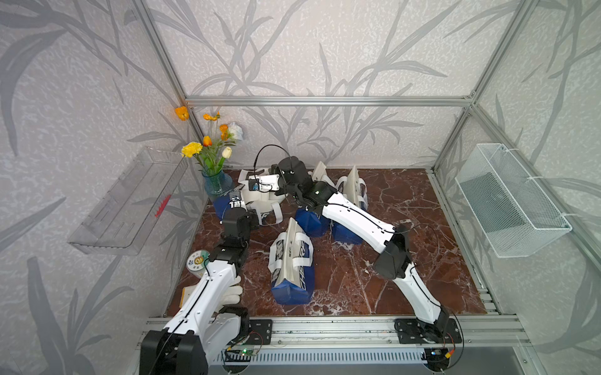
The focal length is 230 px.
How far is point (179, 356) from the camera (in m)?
0.384
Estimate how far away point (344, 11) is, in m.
0.747
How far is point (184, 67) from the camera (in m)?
0.870
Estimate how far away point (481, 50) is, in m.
0.835
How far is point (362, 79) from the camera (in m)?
0.922
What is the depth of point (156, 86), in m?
0.822
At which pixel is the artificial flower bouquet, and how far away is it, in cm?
(210, 155), 93.2 cm
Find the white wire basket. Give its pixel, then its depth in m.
(525, 225), 0.609 m
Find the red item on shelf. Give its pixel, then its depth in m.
(162, 206), 0.686 m
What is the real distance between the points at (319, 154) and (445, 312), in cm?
84.6
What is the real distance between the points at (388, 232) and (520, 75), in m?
0.732
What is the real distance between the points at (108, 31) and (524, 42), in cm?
125.0
